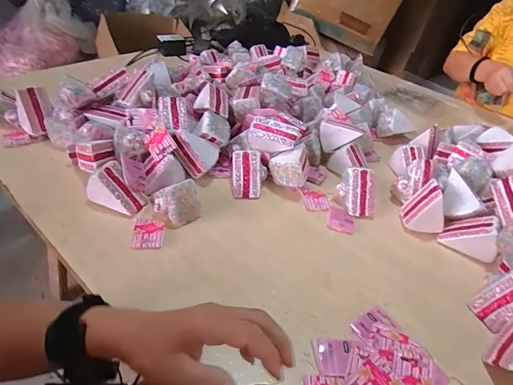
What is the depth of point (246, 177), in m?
0.598
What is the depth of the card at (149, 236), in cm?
52.0
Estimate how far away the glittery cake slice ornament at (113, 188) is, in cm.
53.6
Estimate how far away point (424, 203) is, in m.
0.575
